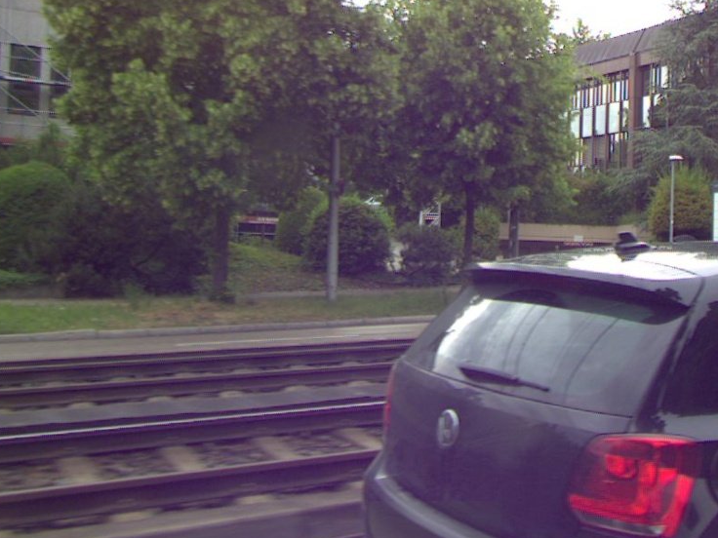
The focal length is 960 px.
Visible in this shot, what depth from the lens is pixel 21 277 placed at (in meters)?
22.8

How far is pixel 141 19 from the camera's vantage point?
62.6ft

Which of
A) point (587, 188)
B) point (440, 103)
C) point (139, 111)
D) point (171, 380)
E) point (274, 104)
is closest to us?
point (171, 380)

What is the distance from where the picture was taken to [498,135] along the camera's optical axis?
71.2 ft

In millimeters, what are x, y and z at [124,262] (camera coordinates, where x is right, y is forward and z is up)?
(-5621, 23749, 175)

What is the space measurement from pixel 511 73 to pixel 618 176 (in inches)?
1180

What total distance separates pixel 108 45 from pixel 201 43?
80.0 inches

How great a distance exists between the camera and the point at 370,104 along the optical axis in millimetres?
18931

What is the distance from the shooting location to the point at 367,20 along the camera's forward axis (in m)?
18.6

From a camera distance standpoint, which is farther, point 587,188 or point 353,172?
point 587,188

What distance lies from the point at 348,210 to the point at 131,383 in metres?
19.6

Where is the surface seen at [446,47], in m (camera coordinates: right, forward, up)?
(2.02, 21.65, 4.87)

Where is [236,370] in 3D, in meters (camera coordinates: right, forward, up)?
(-1.28, 10.41, -1.04)

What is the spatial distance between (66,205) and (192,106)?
478cm

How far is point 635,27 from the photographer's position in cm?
5056

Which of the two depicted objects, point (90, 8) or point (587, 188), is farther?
point (587, 188)

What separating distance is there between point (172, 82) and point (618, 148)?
120ft

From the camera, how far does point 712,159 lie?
45.7m

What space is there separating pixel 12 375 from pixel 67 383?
53 centimetres

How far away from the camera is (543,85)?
75.6ft

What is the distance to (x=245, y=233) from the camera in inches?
1321

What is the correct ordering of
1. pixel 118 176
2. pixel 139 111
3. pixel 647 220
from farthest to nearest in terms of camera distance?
1. pixel 647 220
2. pixel 118 176
3. pixel 139 111

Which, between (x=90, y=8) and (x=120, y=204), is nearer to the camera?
(x=90, y=8)
